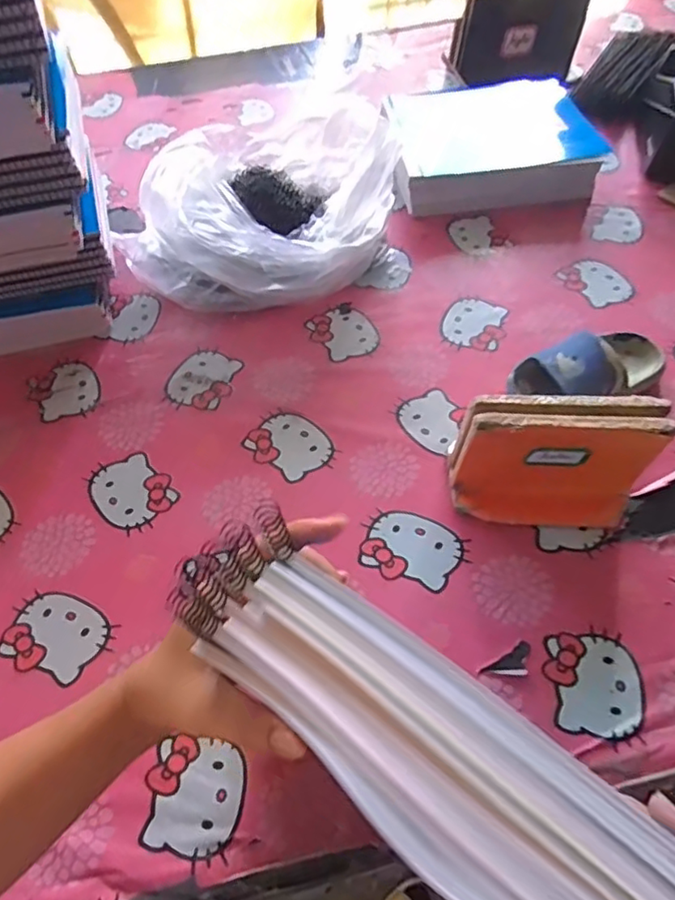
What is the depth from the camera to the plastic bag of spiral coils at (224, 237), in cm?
72.2
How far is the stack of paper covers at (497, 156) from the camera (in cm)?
84.5
